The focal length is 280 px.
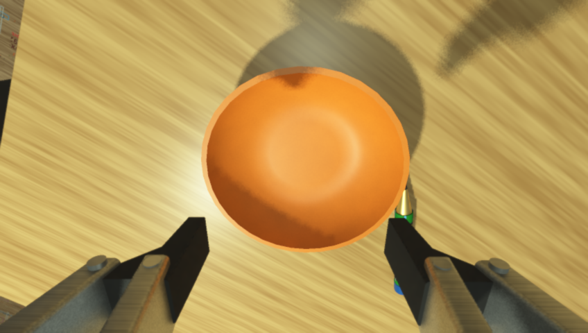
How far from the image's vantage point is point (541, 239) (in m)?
0.199

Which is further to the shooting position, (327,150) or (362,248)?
(362,248)

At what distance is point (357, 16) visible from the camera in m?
0.144

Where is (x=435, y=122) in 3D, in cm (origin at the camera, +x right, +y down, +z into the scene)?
(8.5, -2.7, 16.6)

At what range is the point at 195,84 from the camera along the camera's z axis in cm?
16.6

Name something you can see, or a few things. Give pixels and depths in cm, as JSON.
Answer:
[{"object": "bowl", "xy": [305, 159], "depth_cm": 17.9}]

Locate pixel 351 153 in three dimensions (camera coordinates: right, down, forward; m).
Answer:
(0.037, -0.008, 0.175)

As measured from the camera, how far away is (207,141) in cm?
15.0

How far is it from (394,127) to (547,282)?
7.88 inches

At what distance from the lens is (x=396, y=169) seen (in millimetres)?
156

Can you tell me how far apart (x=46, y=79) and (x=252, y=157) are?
0.136m

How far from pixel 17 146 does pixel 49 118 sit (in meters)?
0.039

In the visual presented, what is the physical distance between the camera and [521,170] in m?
0.176

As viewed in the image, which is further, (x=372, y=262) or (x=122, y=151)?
(x=372, y=262)

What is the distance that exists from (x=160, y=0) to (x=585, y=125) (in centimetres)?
25.1

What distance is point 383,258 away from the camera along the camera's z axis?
217 millimetres

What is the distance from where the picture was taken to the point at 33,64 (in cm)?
16.7

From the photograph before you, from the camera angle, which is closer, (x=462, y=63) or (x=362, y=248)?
(x=462, y=63)
